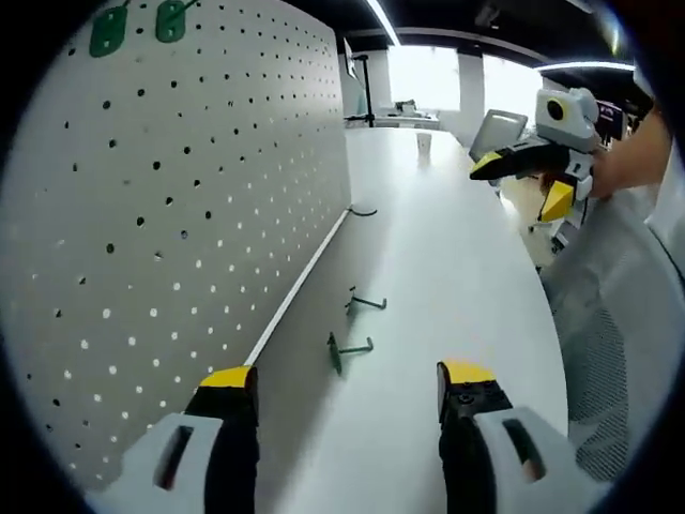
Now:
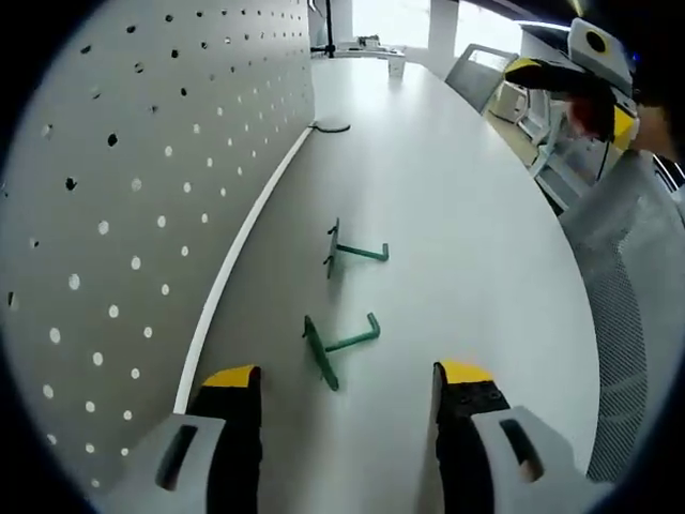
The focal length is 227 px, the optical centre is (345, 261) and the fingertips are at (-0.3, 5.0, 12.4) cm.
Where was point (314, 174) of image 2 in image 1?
[346, 250]
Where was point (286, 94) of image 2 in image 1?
[322, 174]
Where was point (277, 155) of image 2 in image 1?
[315, 242]
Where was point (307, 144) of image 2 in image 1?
[341, 228]
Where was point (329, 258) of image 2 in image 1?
[348, 304]
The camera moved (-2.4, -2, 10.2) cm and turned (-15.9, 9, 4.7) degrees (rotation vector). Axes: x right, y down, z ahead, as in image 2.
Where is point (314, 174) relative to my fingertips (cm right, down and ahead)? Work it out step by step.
Same point in image 1: (346, 250)
Lens distortion: too large to triangulate
Estimated depth ~ 22.5 cm
Right of the camera ~ -3.3 cm
Down from the camera ~ -9.2 cm
Offset = (right, down, depth) - fingertips = (-3.3, -9.2, 22.5) - (-0.3, 5.0, 12.4) = (-3.0, -14.2, 10.1) cm
Between the fingers? no
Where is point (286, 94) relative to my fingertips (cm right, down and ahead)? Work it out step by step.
Same point in image 1: (322, 174)
Lens distortion: too large to triangulate
Estimated depth ~ 19.1 cm
Right of the camera ~ -6.4 cm
Down from the camera ~ -18.1 cm
Offset = (right, down, depth) - fingertips = (-6.4, -18.1, 19.1) - (-0.3, 5.0, 12.4) = (-6.1, -23.1, 6.7) cm
Between the fingers? no
